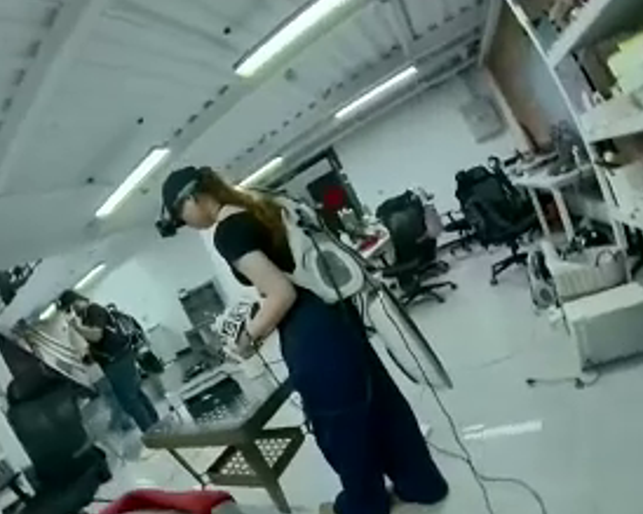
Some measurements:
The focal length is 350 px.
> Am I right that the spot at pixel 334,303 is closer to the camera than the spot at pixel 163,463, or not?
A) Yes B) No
A
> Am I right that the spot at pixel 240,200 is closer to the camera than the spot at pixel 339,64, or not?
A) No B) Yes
B
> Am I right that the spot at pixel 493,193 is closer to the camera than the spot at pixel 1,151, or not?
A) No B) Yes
A
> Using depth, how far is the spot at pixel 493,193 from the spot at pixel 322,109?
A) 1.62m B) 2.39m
B
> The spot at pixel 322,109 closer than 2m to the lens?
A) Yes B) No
B
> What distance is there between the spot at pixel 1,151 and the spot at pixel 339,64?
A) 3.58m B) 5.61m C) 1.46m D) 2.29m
A
